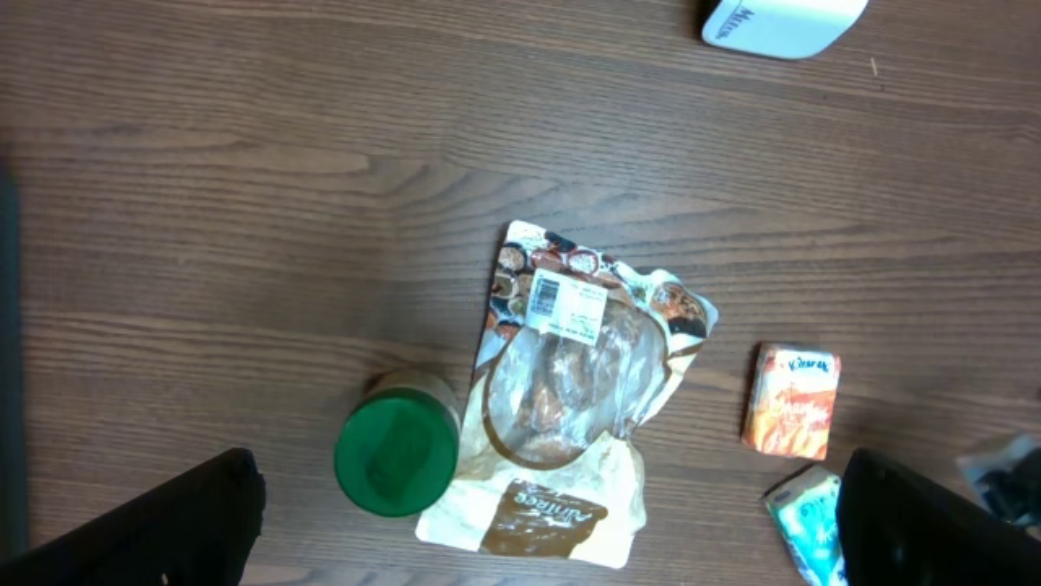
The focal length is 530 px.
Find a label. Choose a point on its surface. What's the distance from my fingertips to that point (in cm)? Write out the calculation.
Where the fingertips would meet: at (518, 481), depth ≈ 9.5 cm
Label: at (565, 303), depth ≈ 34.0 cm
Forward = object depth − fingertip depth = 34.0 − 9.5 = 24.5 cm
Right of the fingertips ≈ 2.8 cm
Down from the fingertips ≈ -2.7 cm
Distance = √(forward² + right² + down²) = √(24.5² + 2.8² + (-2.7)²) = 24.8 cm
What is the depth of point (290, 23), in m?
0.346
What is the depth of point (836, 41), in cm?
38.5
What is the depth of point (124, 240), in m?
0.341
